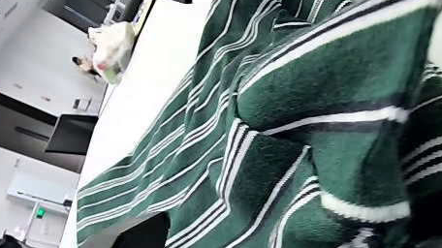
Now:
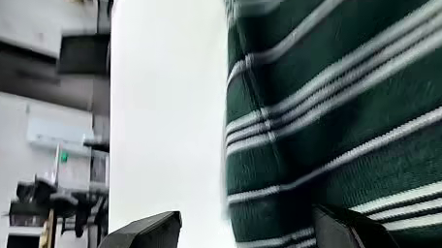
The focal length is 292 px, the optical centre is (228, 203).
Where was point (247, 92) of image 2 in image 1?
moved
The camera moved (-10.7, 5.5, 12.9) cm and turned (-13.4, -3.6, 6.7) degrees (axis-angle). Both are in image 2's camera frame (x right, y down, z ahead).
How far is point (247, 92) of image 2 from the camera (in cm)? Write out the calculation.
Match in image 1: it moved, so can't triangulate
Depth ≈ 12.0 cm
